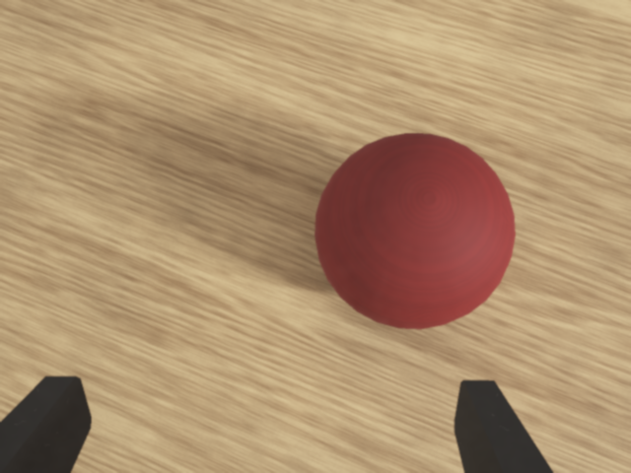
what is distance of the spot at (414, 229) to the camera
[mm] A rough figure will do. 138 millimetres
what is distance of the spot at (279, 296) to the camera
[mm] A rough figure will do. 200 millimetres
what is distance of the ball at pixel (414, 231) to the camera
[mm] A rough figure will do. 138 millimetres
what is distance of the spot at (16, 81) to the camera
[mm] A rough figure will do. 230 millimetres
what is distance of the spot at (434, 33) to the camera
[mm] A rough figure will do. 230 millimetres
